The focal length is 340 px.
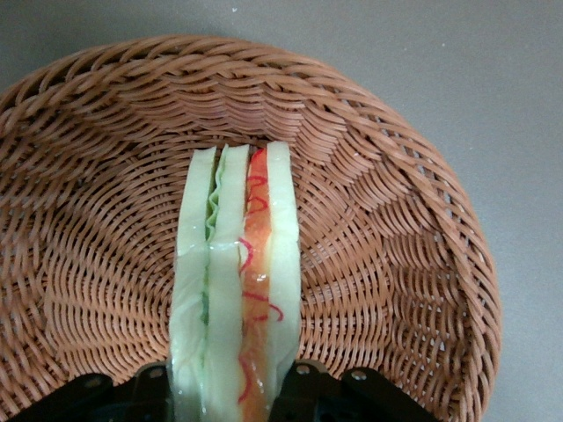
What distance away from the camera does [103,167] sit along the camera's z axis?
190 mm

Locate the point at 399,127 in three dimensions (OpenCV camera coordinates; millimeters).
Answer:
(48, -37, 142)

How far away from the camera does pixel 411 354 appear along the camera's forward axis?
19.4cm

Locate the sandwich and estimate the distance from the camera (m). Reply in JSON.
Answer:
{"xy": [236, 290], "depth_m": 0.121}

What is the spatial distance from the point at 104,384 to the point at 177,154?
4.73 inches

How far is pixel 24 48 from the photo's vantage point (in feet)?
0.628

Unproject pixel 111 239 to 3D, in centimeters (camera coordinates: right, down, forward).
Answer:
(-10.0, 1.4, 19.7)

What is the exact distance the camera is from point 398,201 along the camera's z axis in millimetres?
165

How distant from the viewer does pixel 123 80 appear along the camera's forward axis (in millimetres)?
146

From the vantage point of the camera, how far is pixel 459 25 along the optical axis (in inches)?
7.35

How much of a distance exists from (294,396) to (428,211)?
0.327ft

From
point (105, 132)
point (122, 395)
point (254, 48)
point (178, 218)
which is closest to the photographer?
point (122, 395)

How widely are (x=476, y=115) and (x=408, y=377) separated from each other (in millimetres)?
157

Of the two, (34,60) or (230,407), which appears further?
(34,60)

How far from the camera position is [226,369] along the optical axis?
0.109 meters

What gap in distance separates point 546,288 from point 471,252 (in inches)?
4.21

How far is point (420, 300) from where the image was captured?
18.5 cm

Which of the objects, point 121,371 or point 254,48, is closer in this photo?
point 254,48
